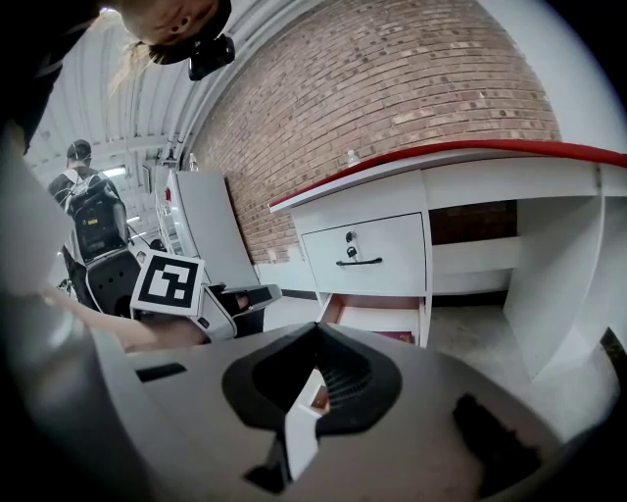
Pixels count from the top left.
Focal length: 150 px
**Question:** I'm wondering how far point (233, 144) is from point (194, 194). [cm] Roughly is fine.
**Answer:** 64 cm

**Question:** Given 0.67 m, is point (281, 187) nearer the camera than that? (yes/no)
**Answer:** no

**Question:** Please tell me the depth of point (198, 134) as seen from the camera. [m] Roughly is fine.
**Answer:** 1.55 m

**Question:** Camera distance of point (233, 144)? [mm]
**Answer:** 1218 mm

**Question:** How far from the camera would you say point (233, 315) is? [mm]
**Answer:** 149 mm

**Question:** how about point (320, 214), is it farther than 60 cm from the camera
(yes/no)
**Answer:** no

